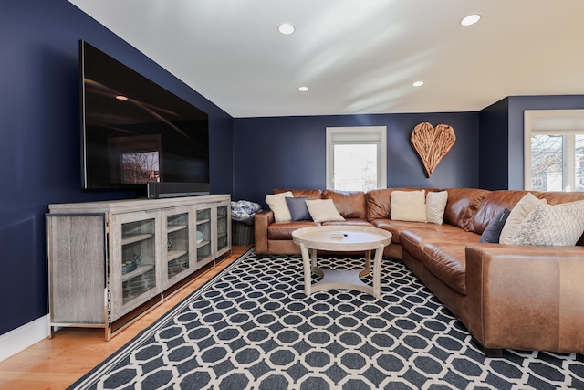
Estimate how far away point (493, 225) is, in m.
1.973
